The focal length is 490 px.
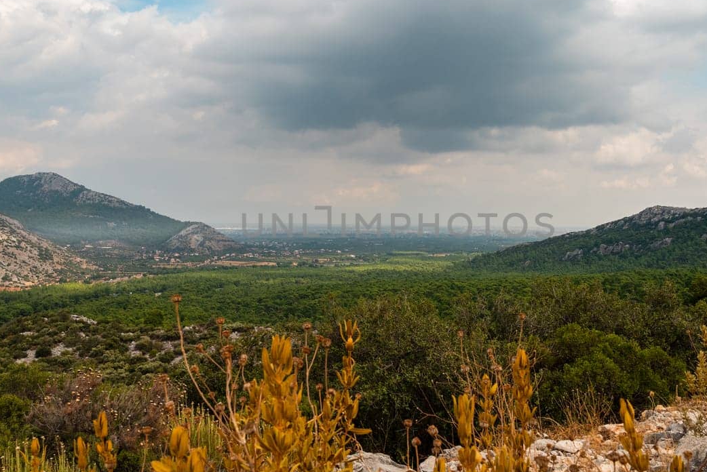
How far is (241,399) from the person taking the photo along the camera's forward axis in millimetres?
2264

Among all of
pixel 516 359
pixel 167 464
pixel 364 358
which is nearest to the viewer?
pixel 167 464

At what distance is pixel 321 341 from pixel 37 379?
1895 centimetres

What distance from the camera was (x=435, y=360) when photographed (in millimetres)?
12813

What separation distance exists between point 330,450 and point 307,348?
0.64 m

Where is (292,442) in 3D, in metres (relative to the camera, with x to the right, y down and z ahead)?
(-0.20, 0.69, 1.69)

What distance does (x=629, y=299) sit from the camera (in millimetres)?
24491

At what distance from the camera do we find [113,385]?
55.4ft

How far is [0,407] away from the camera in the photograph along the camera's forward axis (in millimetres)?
11340

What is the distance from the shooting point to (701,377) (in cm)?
652

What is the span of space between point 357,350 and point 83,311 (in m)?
51.4

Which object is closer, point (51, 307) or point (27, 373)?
point (27, 373)

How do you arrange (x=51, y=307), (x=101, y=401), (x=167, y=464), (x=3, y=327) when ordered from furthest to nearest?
(x=51, y=307), (x=3, y=327), (x=101, y=401), (x=167, y=464)

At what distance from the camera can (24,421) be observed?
1074 centimetres

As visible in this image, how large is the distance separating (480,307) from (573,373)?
32.9 feet

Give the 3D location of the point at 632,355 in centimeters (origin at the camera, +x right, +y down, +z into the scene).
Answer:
(730, 312, 1225)

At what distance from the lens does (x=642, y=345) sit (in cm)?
1629

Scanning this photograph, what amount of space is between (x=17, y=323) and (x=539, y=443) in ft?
157

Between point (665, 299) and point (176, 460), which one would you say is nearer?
point (176, 460)

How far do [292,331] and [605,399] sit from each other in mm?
17641

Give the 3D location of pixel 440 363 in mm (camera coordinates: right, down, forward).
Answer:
(2300, 3301, 12561)

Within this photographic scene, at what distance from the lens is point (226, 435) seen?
211 centimetres
